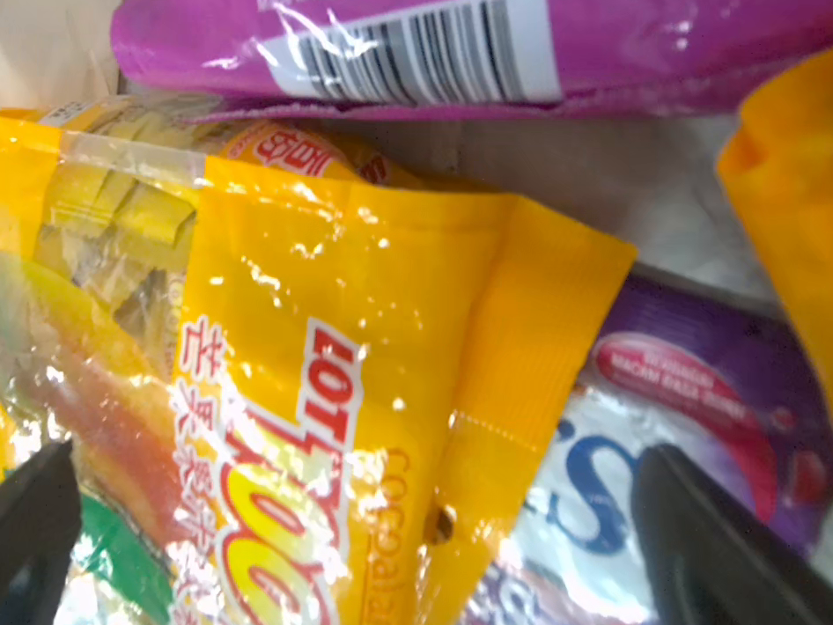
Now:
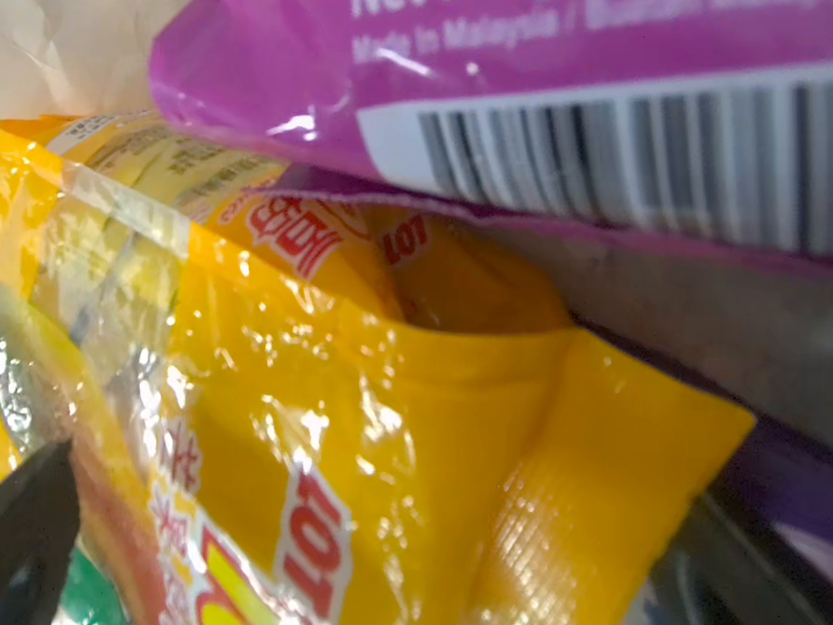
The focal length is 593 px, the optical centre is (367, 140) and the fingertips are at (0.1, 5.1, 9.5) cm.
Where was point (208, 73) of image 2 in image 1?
[156, 31]
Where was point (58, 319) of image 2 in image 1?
[62, 269]
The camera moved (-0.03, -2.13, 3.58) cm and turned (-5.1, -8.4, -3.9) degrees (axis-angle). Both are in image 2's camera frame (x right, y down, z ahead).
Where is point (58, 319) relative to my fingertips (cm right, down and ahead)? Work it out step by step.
Match in image 1: (62, 269)
Lens distortion: small
Corrected for the turn = (62, 269) rotated by (5.1, 8.4, 3.9) degrees = (162, 192)
Disparity in y = 192 − 319 = -127 px
Pixels from centre = 192 − 140 = 52 px
Depth = (focal length × move down − pixels from centre × move ahead) / disparity = (593 × (-2.13) − 52 × 3.58) / (-127) = (-1263.09 − 186.16) / (-127) = -1449.25 / (-127) = 11.4 cm
Right of the camera ≈ -5.9 cm
Down from the camera ≈ 3.2 cm
From the fingertips = (right, down, depth) − fingertips = (-5.9, 3.2, 11.4) − (0.1, 5.1, 9.5) = (-6.0, -1.9, 1.9) cm
Between the fingers? no
